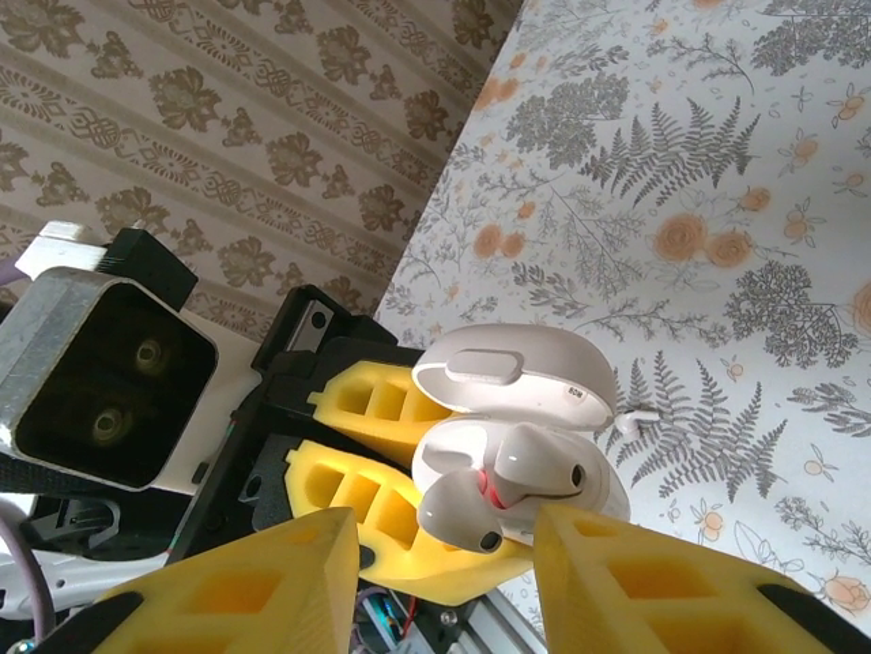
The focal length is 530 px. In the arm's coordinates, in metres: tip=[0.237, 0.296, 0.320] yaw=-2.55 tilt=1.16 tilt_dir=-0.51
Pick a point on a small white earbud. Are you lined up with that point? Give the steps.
Small white earbud: at (455, 514)
Where the gripper would land if lowered vertically: (465, 532)
Gap right in the image ~ -0.001 m
Gap up in the image ~ 0.003 m
Image right, in the arm's axes = (cos(yaw), sin(yaw)) = (cos(-2.55), sin(-2.55)) = (-0.830, -0.558)
Image up, in the arm's axes = (-sin(yaw), cos(yaw)) = (0.558, -0.830)
Move = gap right * image right + gap up * image up = -0.001 * (-0.830, -0.558) + 0.003 * (0.558, -0.830) = (0.003, -0.002) m
Target = tip + move = (0.237, 0.296) + (0.003, -0.002) = (0.240, 0.294) m
Distance to move = sqrt(0.003**2 + (-0.002)**2) = 0.004 m
Lined up (within 0.02 m)? 0.004 < 0.02, so yes
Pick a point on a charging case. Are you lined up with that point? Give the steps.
Charging case: at (531, 378)
Where the gripper would land if lowered vertically: (465, 532)
Gap right in the image ~ 0.017 m
Gap up in the image ~ 0.025 m
Image right, in the arm's axes = (cos(yaw), sin(yaw)) = (cos(-2.55), sin(-2.55)) = (-0.830, -0.558)
Image up, in the arm's axes = (-sin(yaw), cos(yaw)) = (0.558, -0.830)
Move = gap right * image right + gap up * image up = 0.017 * (-0.830, -0.558) + 0.025 * (0.558, -0.830) = (0.000, -0.030) m
Target = tip + move = (0.237, 0.296) + (0.000, -0.030) = (0.237, 0.266) m
Distance to move = sqrt(0.000**2 + (-0.030)**2) = 0.030 m
Lined up (within 0.02 m)? 0.030 >= 0.02, so no
